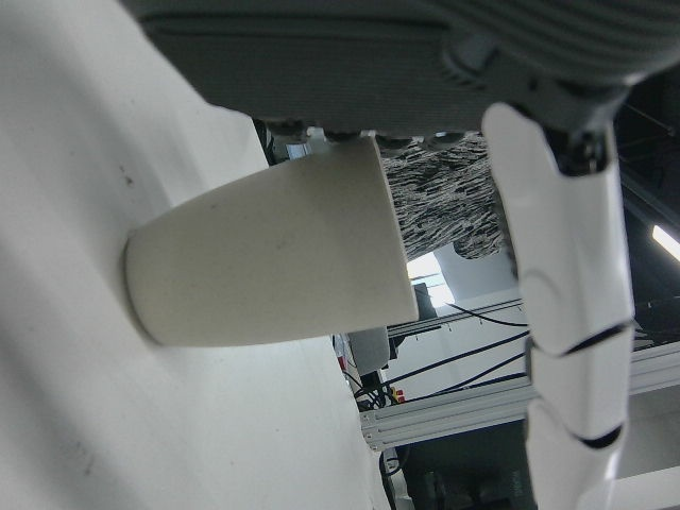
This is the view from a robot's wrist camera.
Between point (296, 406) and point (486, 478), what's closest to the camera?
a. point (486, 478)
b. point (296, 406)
b
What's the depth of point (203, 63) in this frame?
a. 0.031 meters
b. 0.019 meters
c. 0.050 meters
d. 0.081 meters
d
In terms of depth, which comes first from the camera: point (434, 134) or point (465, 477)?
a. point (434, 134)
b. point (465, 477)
a
